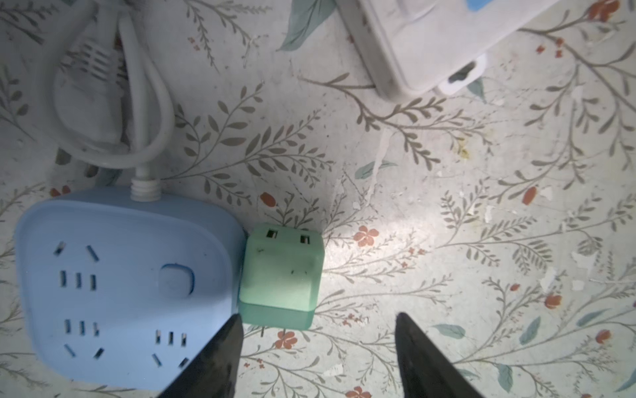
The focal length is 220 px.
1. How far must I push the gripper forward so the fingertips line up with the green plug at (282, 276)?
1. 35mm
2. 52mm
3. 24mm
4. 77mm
3
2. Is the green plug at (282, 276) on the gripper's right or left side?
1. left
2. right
1
